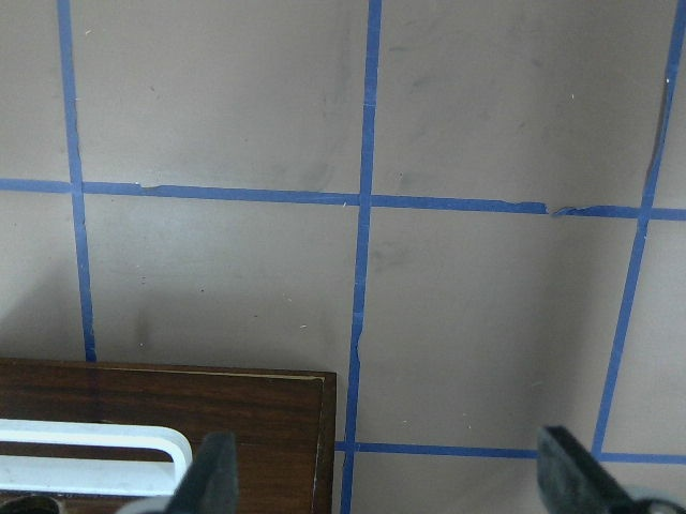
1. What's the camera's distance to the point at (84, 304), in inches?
17.4 in
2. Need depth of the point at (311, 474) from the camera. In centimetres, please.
33.2 cm
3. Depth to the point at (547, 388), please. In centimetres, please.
46.0 cm
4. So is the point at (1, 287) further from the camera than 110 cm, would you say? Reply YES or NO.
NO
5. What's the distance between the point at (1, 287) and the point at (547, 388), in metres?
0.503 m
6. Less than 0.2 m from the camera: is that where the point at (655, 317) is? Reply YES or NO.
NO
